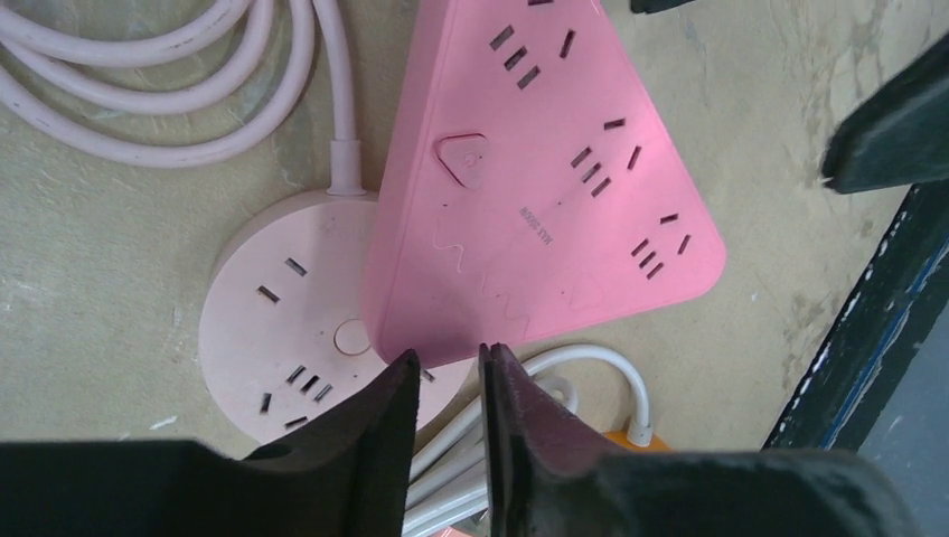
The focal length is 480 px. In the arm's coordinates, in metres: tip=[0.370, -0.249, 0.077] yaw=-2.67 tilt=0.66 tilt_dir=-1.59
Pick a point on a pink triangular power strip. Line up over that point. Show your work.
Pink triangular power strip: at (545, 235)
Where the gripper would land: (450, 343)
Error right in the picture ~ 0.032 m
Error up in the picture ~ 0.033 m
Picture right, in the arm's axes = (cos(yaw), sin(yaw)) = (cos(-2.67), sin(-2.67)) = (-0.891, -0.454)
Picture up, in the arm's axes = (-sin(yaw), cos(yaw)) = (0.454, -0.891)
Move = error right * picture right + error up * picture up = 0.032 * (-0.891, -0.454) + 0.033 * (0.454, -0.891) = (-0.014, -0.044) m
Target = tip + move = (0.370, -0.249) + (-0.014, -0.044) = (0.356, -0.293) m
Distance to move = sqrt((-0.014)**2 + (-0.044)**2) = 0.046 m
Lined up before the move (within 0.02 m)? 0.046 >= 0.02, so no
